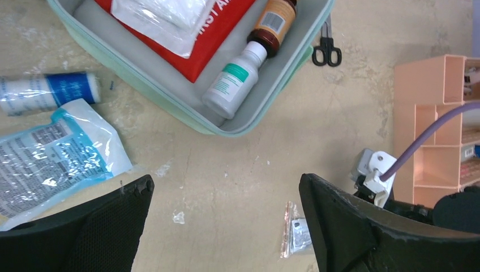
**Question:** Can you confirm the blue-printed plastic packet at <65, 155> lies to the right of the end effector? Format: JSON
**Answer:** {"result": false}

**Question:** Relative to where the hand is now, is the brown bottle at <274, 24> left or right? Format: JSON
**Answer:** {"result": "right"}

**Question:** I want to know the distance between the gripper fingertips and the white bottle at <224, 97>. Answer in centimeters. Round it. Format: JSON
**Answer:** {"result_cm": 15}

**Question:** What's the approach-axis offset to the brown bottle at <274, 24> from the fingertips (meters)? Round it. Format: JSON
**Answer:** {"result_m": 0.23}

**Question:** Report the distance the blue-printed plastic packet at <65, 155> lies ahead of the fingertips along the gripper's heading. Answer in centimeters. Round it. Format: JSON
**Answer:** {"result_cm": 7}

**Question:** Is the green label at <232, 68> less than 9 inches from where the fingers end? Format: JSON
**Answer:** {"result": true}

